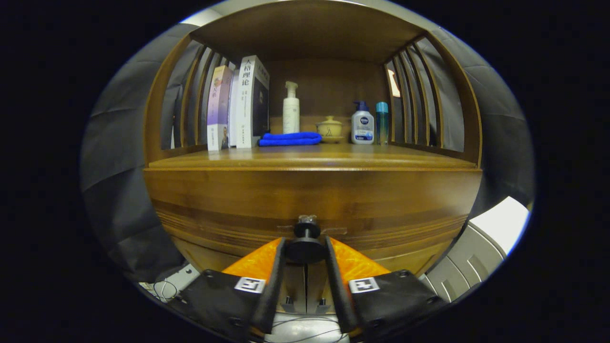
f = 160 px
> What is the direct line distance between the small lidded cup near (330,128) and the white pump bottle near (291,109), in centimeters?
Approximately 11.3 centimeters
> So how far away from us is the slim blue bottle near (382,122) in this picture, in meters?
Approximately 0.374 meters
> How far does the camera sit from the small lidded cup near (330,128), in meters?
Approximately 0.377 meters
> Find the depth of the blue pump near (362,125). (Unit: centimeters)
Approximately 37.4 centimeters
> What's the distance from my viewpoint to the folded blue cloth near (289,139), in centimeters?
Approximately 31.6 centimeters
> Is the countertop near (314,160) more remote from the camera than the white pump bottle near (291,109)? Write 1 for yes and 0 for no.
0
